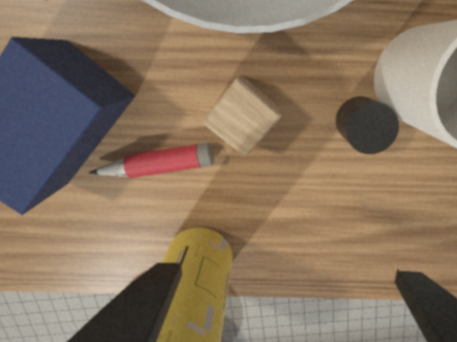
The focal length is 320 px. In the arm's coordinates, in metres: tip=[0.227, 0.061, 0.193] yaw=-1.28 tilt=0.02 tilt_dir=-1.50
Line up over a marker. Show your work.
Marker: pixel (160, 161)
Spot straight below the gripper: (274, 153)
Offset right in the image ~ -0.081 m
Offset up in the image ~ -0.004 m
Image right, in the arm's axes = (cos(yaw), sin(yaw)) = (cos(-1.28), sin(-1.28)) = (0.287, -0.958)
Image up, in the arm's axes = (-sin(yaw), cos(yaw)) = (0.958, 0.287)
Move = offset right * image right + offset up * image up = -0.081 * (0.287, -0.958) + (-0.004) * (0.958, 0.287) = (-0.027, 0.076) m
New position = tip + move = (0.227, 0.061) + (-0.027, 0.076) = (0.200, 0.137) m
Length of the move = sqrt((-0.027)**2 + 0.076**2) = 0.081 m
Lined up before the move (within 0.02 m)? 0.081 >= 0.02, so no
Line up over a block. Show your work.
Block: pixel (243, 116)
Spot straight below the gripper: (274, 153)
Offset right in the image ~ -0.022 m
Offset up in the image ~ 0.034 m
Image right, in the arm's axes = (cos(yaw), sin(yaw)) = (cos(-1.28), sin(-1.28)) = (0.287, -0.958)
Image up, in the arm's axes = (-sin(yaw), cos(yaw)) = (0.958, 0.287)
Move = offset right * image right + offset up * image up = -0.022 * (0.287, -0.958) + 0.034 * (0.958, 0.287) = (0.026, 0.031) m
New position = tip + move = (0.227, 0.061) + (0.026, 0.031) = (0.253, 0.092) m
Length of the move = sqrt(0.026**2 + 0.031**2) = 0.040 m
Lined up before the move (within 0.02 m)? 0.040 >= 0.02, so no
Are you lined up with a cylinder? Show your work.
Cylinder: pixel (367, 124)
Spot straight below the gripper: (274, 153)
Offset right in the image ~ 0.056 m
Offset up in the image ~ 0.031 m
Image right, in the arm's axes = (cos(yaw), sin(yaw)) = (cos(-1.28), sin(-1.28)) = (0.287, -0.958)
Image up, in the arm's axes = (-sin(yaw), cos(yaw)) = (0.958, 0.287)
Move = offset right * image right + offset up * image up = 0.056 * (0.287, -0.958) + 0.031 * (0.958, 0.287) = (0.046, -0.045) m
New position = tip + move = (0.227, 0.061) + (0.046, -0.045) = (0.273, 0.016) m
Length of the move = sqrt(0.046**2 + (-0.045)**2) = 0.064 m
Lined up (within 0.02 m)? 0.064 >= 0.02, so no
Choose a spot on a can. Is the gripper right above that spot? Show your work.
Can: pixel (188, 329)
Spot straight below the gripper: (274, 153)
Offset right in the image ~ -0.046 m
Offset up in the image ~ -0.066 m
Image right, in the arm's axes = (cos(yaw), sin(yaw)) = (cos(-1.28), sin(-1.28)) = (0.287, -0.958)
Image up, in the arm's axes = (-sin(yaw), cos(yaw)) = (0.958, 0.287)
Move = offset right * image right + offset up * image up = -0.046 * (0.287, -0.958) + (-0.066) * (0.958, 0.287) = (-0.076, 0.025) m
New position = tip + move = (0.227, 0.061) + (-0.076, 0.025) = (0.151, 0.086) m
Length of the move = sqrt((-0.076)**2 + 0.025**2) = 0.080 m
Lined up (within 0.02 m)? 0.080 >= 0.02, so no
